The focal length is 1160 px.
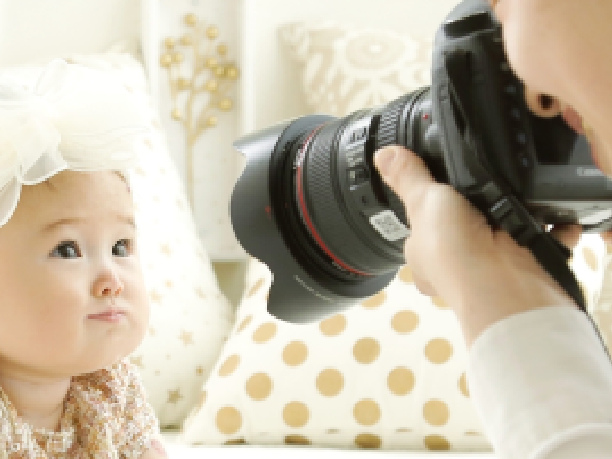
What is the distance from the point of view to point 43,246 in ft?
3.32

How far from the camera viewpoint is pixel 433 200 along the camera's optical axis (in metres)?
0.71

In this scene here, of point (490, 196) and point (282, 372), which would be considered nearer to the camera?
point (490, 196)

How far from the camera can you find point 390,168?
77cm

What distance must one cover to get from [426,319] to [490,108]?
105cm

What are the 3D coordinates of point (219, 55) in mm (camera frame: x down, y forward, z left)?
(-336, 2233, 167)

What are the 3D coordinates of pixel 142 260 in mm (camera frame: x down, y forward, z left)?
(49, 1823, 258)

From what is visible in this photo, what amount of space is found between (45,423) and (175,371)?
0.72m

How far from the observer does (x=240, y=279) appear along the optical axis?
89.0 inches

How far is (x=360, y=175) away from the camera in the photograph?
0.85 m

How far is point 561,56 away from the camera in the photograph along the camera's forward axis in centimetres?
59

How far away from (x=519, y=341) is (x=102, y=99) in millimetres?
566

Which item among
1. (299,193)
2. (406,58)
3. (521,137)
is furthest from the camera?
(406,58)

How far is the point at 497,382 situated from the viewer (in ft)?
1.94

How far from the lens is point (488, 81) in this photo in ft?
2.21

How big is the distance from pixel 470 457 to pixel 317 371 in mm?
242

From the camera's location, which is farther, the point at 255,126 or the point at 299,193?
the point at 255,126

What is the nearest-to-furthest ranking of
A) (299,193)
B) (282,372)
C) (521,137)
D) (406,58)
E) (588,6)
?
(588,6)
(521,137)
(299,193)
(282,372)
(406,58)

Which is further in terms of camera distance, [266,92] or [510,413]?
[266,92]

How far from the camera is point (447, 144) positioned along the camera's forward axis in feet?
2.30

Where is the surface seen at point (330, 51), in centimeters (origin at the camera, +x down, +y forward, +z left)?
(-32, 211, -4)

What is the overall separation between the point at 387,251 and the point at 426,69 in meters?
1.19

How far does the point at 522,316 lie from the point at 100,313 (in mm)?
507
